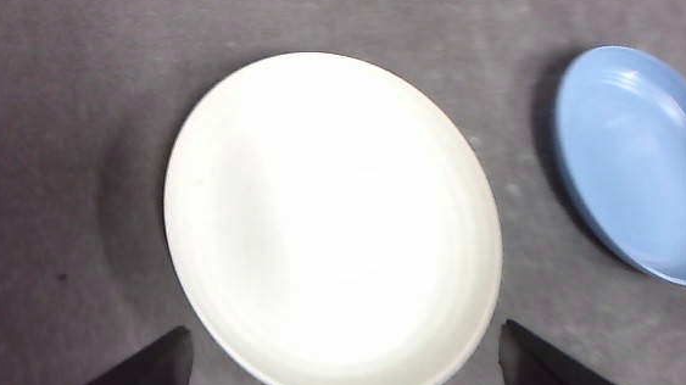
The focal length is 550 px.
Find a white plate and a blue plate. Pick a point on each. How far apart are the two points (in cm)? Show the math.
White plate: pixel (332, 217), depth ≈ 33.2 cm
Blue plate: pixel (640, 141), depth ≈ 47.1 cm
Offset across the image ≈ 26.4 cm
Depth offset = 47.1 − 33.2 = 13.9 cm
Total distance = √(offset across the image² + depth offset²) = √(26.4² + 13.9²) = 29.8 cm
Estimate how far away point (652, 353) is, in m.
0.406
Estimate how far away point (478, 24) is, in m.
0.440
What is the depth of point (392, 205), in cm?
35.0
